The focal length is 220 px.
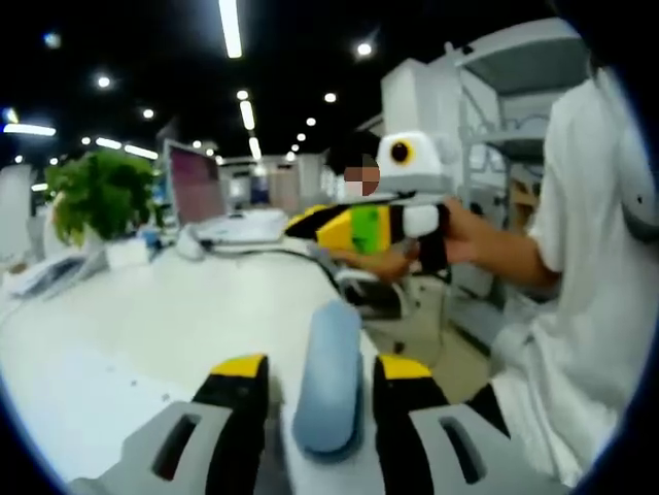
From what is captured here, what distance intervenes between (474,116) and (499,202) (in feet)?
2.926

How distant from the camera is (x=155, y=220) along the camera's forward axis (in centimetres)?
41.4

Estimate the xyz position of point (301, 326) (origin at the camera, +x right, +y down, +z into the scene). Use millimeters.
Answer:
(-22, 58, 175)

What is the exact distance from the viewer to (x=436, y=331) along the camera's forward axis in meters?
1.457

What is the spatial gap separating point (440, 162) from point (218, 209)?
707mm

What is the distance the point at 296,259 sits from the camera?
35.6 cm

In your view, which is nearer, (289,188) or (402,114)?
(402,114)

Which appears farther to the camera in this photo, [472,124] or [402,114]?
[402,114]

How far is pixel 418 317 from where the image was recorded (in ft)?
5.490

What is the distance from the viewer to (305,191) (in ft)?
20.344

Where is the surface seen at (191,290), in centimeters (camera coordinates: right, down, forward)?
(-16.7, 4.1, 23.0)

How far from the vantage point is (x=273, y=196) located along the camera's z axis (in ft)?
20.200

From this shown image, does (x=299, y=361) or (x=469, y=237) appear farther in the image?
(x=469, y=237)

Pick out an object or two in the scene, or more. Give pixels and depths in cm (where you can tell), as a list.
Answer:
- counter [154, 321]: 15.7 cm
- blue-grey punch [330, 376]

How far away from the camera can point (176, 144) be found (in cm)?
40.4

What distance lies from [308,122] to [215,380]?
5624 millimetres

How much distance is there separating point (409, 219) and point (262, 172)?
656.1 centimetres

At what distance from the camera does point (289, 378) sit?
118 mm
